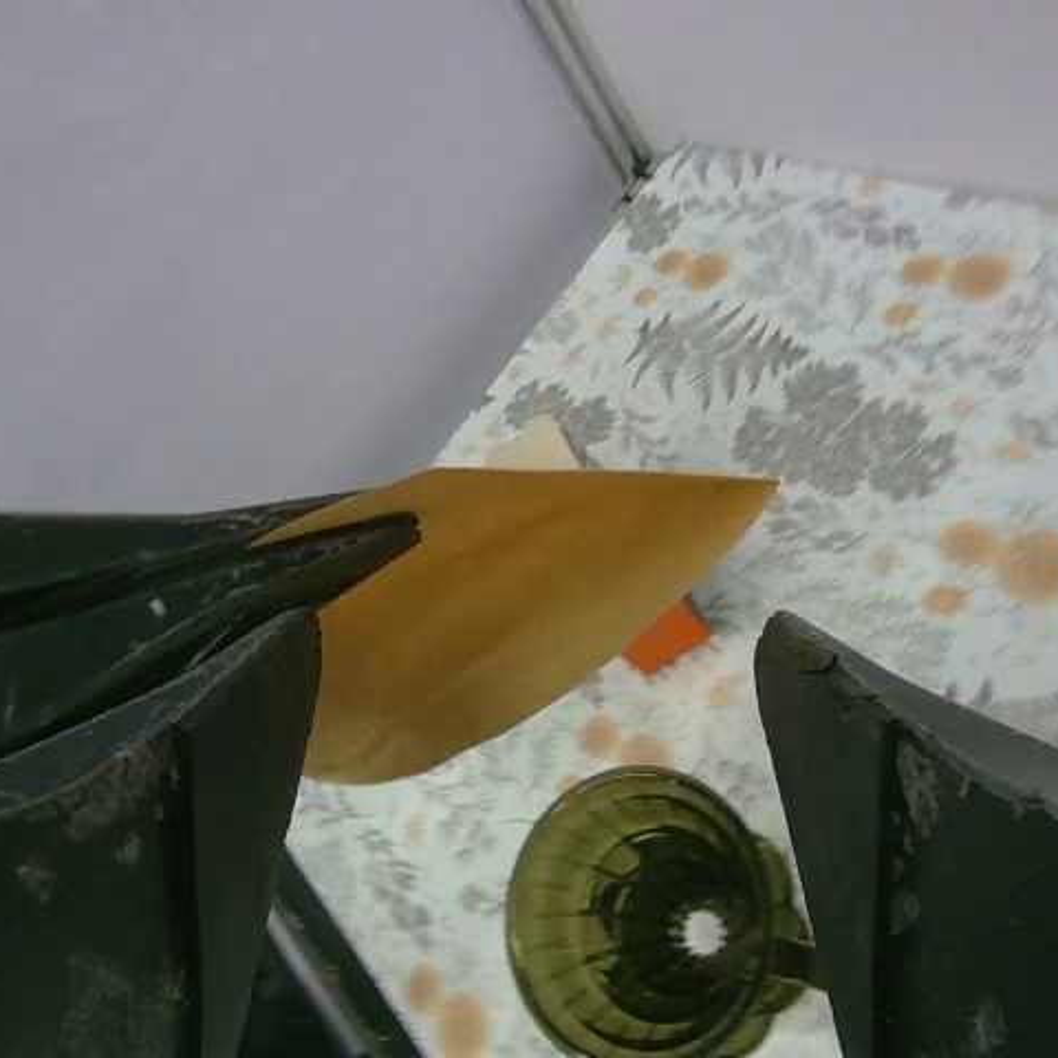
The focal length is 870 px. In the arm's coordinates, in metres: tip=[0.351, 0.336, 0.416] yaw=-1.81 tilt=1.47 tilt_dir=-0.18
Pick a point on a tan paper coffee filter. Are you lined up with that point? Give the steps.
Tan paper coffee filter: at (538, 571)
Where the gripper would land if lowered vertically: (923, 922)
Gap right in the image ~ -0.007 m
Gap up in the image ~ 0.022 m
Image right, in the arm's axes = (cos(yaw), sin(yaw)) = (cos(-1.81), sin(-1.81)) = (-0.237, -0.972)
Image up, in the arm's axes = (-sin(yaw), cos(yaw)) = (0.972, -0.237)
Move = gap right * image right + gap up * image up = -0.007 * (-0.237, -0.972) + 0.022 * (0.972, -0.237) = (0.023, 0.002) m
Goal = tip + move = (0.351, 0.336) + (0.023, 0.002) = (0.374, 0.338) m
Distance to move = sqrt(0.023**2 + 0.002**2) = 0.023 m
Lined up (within 0.02 m)? 0.023 >= 0.02, so no
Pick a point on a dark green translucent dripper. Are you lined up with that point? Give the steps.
Dark green translucent dripper: at (655, 926)
Where the gripper would land if lowered vertically: (923, 922)
Gap right in the image ~ -0.090 m
Gap up in the image ~ -0.010 m
Image right, in the arm's axes = (cos(yaw), sin(yaw)) = (cos(-1.81), sin(-1.81)) = (-0.237, -0.972)
Image up, in the arm's axes = (-sin(yaw), cos(yaw)) = (0.972, -0.237)
Move = gap right * image right + gap up * image up = -0.090 * (-0.237, -0.972) + (-0.010) * (0.972, -0.237) = (0.012, 0.090) m
Goal = tip + move = (0.351, 0.336) + (0.012, 0.090) = (0.363, 0.426) m
Distance to move = sqrt(0.012**2 + 0.090**2) = 0.091 m
Lined up (within 0.02 m)? 0.091 >= 0.02, so no
